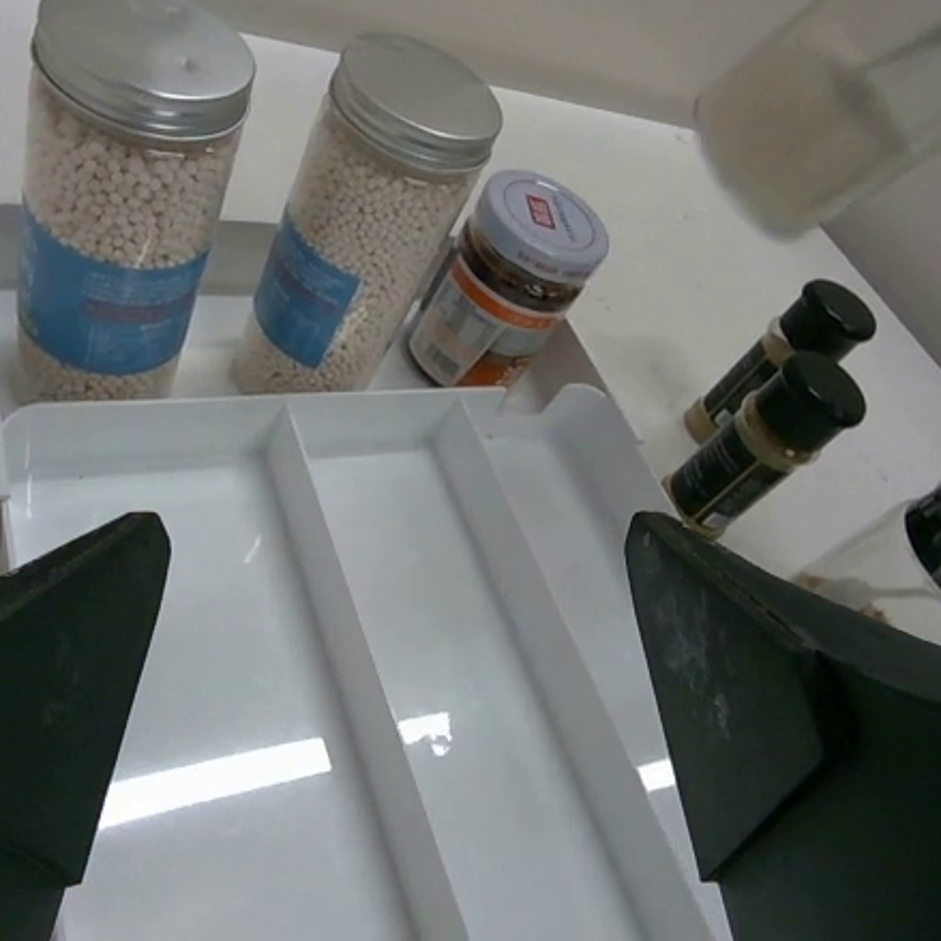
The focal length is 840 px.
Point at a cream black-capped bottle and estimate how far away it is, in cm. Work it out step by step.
Position in the image: (828, 320)
Edge pixels: (684, 418), (857, 298)
Size in the image = √((857 - 684)² + (418 - 298)²) = 211 px
Actual size ≈ 10.9 cm
Depth = focal length · actual size / size in the image = 840 · 10.9 / 211 = 43.4 cm
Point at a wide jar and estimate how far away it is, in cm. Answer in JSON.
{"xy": [532, 243], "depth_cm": 34.3}
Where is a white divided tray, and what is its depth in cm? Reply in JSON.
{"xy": [395, 736], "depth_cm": 26.4}
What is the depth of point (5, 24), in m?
0.458
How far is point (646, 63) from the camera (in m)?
0.726
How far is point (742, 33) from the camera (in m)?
0.732
